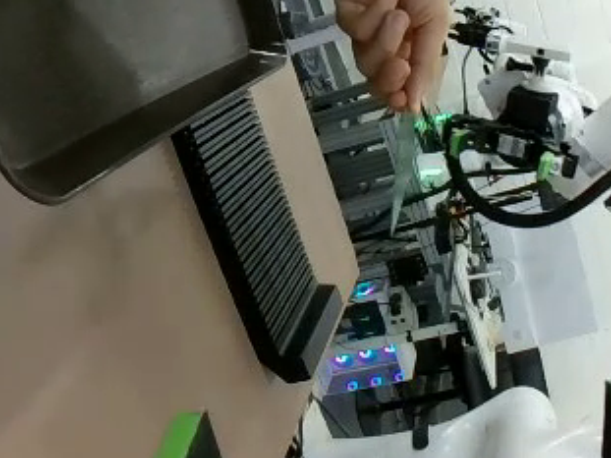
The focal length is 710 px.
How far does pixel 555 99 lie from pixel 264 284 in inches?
15.18

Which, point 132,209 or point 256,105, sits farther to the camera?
point 256,105

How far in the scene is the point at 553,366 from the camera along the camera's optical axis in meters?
3.966

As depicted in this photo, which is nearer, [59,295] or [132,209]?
[59,295]

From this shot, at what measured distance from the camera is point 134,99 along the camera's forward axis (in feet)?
1.548

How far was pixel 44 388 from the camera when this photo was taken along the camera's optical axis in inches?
17.36

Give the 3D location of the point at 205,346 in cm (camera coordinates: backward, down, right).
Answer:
(-65.1, 10.9, -9.4)

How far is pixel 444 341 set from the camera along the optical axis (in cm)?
302.9

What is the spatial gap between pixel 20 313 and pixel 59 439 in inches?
3.37

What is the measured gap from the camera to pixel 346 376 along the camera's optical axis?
9.863 ft

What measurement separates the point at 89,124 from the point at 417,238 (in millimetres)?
2272

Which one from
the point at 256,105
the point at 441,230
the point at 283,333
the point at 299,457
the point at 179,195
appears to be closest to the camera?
the point at 179,195

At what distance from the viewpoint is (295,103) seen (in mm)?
1029

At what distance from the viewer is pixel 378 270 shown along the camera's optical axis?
111.92 inches

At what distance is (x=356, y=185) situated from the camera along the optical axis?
8.892 ft

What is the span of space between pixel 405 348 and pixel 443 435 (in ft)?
6.287

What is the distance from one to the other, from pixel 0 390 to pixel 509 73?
0.647m

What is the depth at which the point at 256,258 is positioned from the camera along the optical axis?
75.1 cm

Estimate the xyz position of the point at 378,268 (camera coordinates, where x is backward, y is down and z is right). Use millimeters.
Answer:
(-2842, 158, 289)

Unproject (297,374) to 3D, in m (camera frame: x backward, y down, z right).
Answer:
(-0.758, 0.156, -0.010)

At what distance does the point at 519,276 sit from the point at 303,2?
6.283ft

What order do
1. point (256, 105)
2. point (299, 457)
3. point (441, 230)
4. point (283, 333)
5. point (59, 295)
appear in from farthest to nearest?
point (441, 230) > point (299, 457) > point (256, 105) > point (283, 333) > point (59, 295)

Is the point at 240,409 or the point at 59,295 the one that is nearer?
the point at 59,295
